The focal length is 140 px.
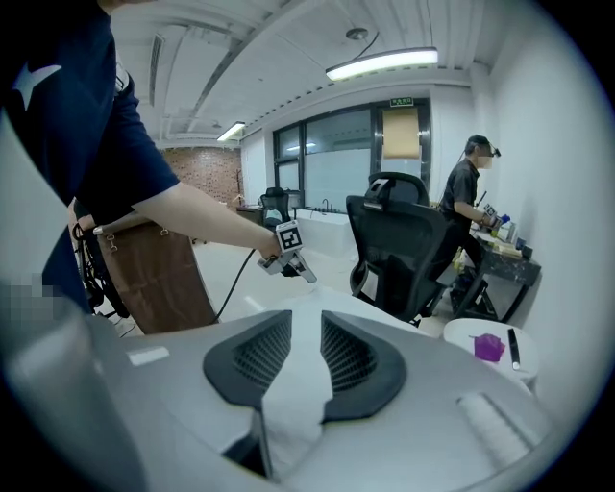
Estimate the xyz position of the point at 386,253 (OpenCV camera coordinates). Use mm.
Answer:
(377, 56, 648)

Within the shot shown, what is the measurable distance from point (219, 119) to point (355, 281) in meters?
4.191

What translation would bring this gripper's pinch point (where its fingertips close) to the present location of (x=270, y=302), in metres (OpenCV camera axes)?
(-0.382, 0.574, 1.305)

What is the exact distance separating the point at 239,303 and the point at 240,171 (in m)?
4.288

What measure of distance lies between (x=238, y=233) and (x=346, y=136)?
2.936 metres

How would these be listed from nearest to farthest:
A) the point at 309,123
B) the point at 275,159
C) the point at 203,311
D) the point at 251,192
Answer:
the point at 203,311, the point at 309,123, the point at 275,159, the point at 251,192

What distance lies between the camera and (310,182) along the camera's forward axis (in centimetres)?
315.5

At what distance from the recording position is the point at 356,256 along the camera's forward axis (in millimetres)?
2305

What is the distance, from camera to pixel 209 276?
70.94 inches

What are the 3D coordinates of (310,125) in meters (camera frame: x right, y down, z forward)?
(0.058, -2.552, 2.697)

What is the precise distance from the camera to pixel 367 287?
75.2 cm

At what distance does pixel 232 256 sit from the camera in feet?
7.825

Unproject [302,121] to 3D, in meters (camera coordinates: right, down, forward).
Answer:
(-0.136, -2.710, 2.735)

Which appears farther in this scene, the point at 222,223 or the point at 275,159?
the point at 275,159

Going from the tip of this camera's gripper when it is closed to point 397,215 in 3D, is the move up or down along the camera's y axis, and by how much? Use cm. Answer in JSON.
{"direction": "up", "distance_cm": 15.1}

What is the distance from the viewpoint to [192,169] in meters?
3.097

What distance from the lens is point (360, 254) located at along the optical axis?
34.08 inches

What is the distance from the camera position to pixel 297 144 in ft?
9.967

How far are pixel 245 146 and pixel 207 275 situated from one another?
12.742 feet

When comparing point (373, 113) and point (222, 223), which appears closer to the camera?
point (222, 223)

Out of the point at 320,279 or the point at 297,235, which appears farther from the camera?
the point at 320,279

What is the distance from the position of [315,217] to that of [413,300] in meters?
2.175

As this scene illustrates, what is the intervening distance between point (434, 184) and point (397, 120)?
1211 mm

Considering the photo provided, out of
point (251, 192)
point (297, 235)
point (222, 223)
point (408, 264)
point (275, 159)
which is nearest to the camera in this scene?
point (222, 223)

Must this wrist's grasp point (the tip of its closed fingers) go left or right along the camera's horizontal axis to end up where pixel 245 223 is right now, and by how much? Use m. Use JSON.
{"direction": "left", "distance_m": 0.154}

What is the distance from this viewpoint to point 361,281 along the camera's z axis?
80.3cm

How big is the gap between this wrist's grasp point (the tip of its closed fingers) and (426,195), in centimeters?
60.8
